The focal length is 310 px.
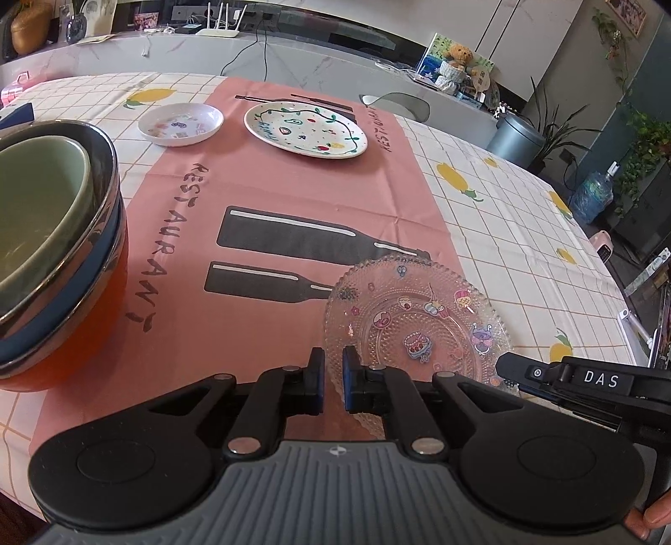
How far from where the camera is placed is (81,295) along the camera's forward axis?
8.6 centimetres

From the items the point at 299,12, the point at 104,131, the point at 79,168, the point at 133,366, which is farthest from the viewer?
the point at 299,12

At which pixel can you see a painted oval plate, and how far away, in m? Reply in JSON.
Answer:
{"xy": [305, 129], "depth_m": 0.341}

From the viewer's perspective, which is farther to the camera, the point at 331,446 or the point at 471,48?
the point at 471,48

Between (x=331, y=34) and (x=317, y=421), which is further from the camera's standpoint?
(x=331, y=34)

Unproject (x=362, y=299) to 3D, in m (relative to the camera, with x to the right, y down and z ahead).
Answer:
(0.017, 0.012, 0.206)

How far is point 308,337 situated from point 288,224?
0.321ft

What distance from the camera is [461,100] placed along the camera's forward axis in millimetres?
1350

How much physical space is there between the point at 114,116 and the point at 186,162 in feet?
0.55

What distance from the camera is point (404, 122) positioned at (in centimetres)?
48.3

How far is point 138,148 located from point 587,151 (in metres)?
2.70

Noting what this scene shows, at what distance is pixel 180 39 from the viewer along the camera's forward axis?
98.0 cm

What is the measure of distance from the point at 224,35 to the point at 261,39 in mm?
179

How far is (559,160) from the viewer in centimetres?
177.6

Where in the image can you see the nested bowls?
(55, 235)

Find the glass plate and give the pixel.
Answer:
(415, 323)

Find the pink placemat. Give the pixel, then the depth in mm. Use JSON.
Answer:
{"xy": [260, 185], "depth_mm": 261}

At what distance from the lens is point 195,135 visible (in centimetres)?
26.2

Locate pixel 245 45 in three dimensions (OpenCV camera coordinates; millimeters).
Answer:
(-405, -1046, 1065)

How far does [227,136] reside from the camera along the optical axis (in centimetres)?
29.7

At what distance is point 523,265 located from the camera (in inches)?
12.62

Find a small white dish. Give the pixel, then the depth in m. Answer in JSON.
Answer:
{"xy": [181, 124], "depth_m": 0.289}
